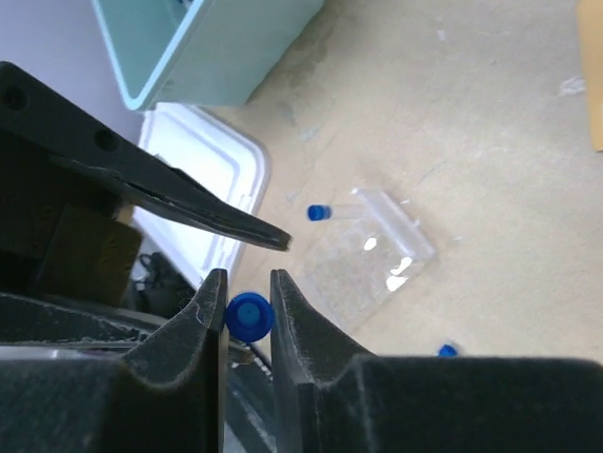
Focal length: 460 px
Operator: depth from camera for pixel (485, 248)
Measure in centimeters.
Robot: 36.7 cm
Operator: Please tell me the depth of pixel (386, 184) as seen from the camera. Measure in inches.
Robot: 16.7 in
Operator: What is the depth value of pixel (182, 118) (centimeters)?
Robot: 62.5 cm
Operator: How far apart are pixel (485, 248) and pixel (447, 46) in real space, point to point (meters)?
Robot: 0.165 m
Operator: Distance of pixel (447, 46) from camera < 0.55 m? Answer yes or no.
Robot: yes
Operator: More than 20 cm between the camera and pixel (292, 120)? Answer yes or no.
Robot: yes
